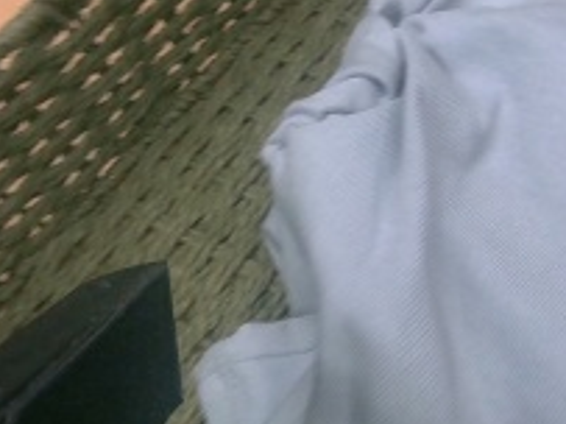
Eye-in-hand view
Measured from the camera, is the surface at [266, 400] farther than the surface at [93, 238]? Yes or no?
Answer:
No
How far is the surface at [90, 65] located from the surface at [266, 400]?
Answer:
The distance of the surface at [90, 65] from the surface at [266, 400] is about 109 mm.
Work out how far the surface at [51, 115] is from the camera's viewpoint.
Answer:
The distance between the lens and the surface at [51, 115] is 190 mm.
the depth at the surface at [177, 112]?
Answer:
The surface at [177, 112] lies at roughly 231 mm from the camera.
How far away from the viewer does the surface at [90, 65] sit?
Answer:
The estimated depth of the surface at [90, 65] from the camera is 190 mm.
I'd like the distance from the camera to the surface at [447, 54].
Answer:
The surface at [447, 54] has a depth from the camera of 123 mm.
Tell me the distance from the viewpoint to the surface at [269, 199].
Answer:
The surface at [269, 199] is at a depth of 207 mm.
